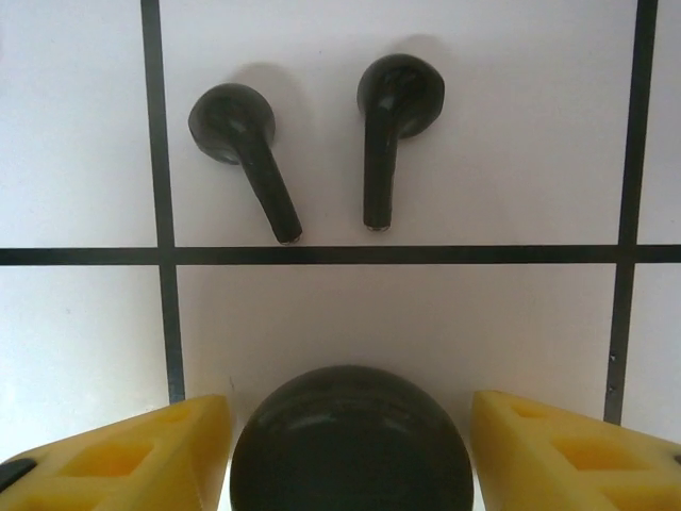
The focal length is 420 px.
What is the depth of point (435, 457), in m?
0.079
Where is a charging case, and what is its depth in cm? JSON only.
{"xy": [351, 452], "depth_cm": 7.8}
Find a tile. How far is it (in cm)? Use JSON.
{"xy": [511, 319], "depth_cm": 9.2}
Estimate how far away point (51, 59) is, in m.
0.089
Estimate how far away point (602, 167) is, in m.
0.086
